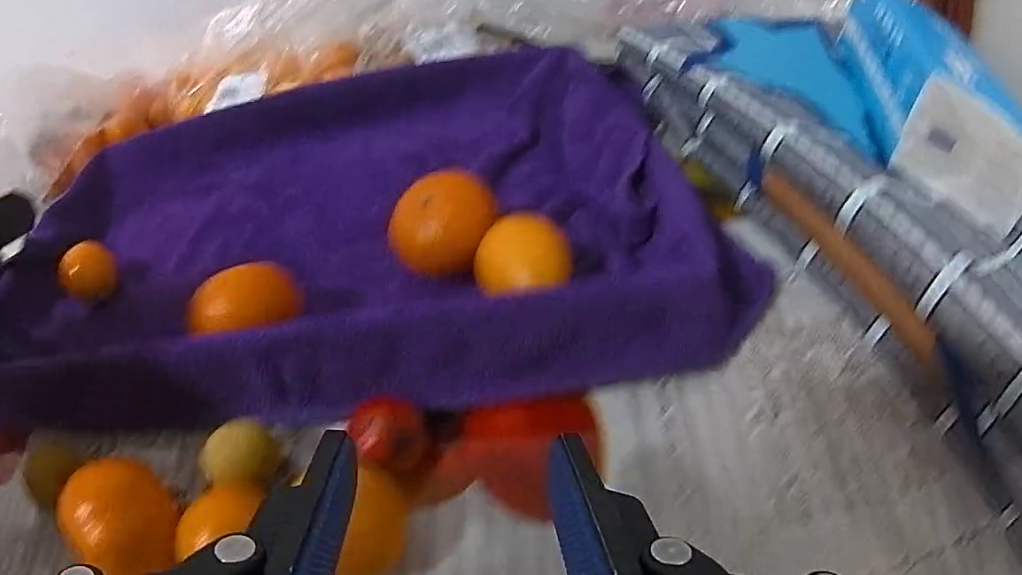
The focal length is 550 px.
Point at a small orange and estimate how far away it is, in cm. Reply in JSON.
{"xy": [441, 219], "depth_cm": 19.5}
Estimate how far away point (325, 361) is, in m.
0.163
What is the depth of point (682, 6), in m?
0.316
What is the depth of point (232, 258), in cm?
24.9
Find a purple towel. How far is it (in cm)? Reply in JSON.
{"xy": [298, 178], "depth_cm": 29.4}
